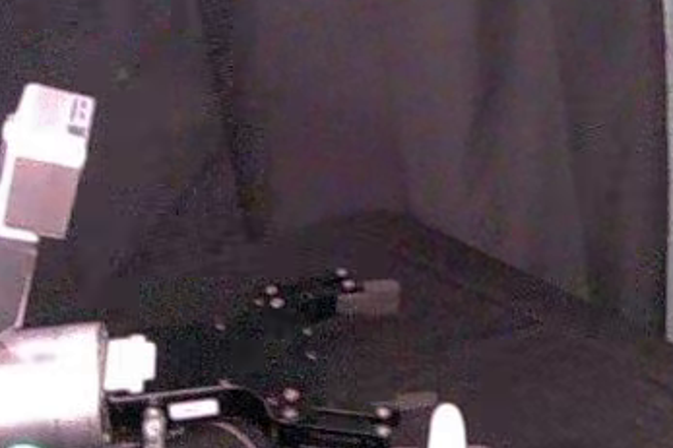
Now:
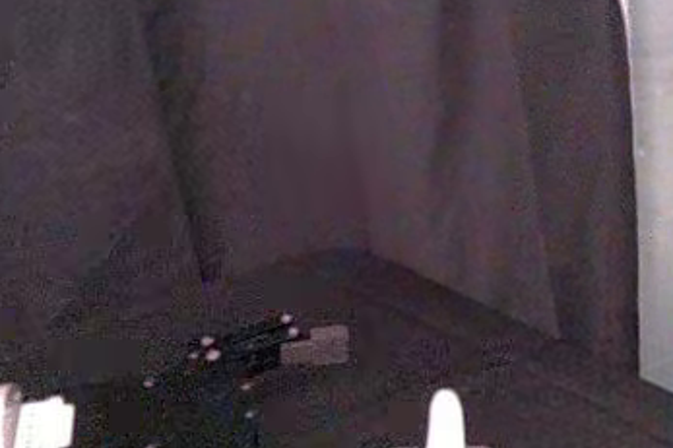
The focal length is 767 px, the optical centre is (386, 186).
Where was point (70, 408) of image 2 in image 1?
[152, 345]
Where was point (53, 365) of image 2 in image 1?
[111, 314]
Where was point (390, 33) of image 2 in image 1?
[433, 5]
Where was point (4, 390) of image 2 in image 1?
[96, 327]
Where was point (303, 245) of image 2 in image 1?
[344, 208]
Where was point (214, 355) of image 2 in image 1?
[278, 303]
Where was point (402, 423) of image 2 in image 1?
[449, 371]
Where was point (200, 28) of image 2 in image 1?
out of view
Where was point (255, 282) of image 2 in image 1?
[298, 242]
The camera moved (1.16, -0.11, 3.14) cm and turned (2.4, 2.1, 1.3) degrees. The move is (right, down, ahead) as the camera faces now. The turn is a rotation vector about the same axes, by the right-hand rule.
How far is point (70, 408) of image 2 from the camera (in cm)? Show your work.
In image 1: (152, 345)
Lens distortion: small
Corrected for the turn = (152, 345) rotated by (-2.4, -2.1, -1.3) degrees = (123, 387)
Disparity in x = 123 - 70 = 53 px
Pixels from centre = 123 - 386 = -263 px
Depth = (focal length × move right - pixels from centre × move ahead) / disparity = (767 × 1.16 - (-263) × 3.14) / 53 = (889.72 - (-825.82)) / 53 = 1715.54 / 53 = 32.4 cm
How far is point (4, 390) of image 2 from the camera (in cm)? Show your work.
In image 1: (96, 327)
Lens distortion: small
Corrected for the turn = (96, 327) rotated by (-2.4, -2.1, -1.3) degrees = (64, 370)
Disparity in x = 64 - 4 = 60 px
Pixels from centre = 64 - 386 = -322 px
Depth = (focal length × move right - pixels from centre × move ahead) / disparity = (767 × 1.16 - (-322) × 3.14) / 60 = (889.72 - (-1011.08)) / 60 = 1900.8 / 60 = 31.7 cm
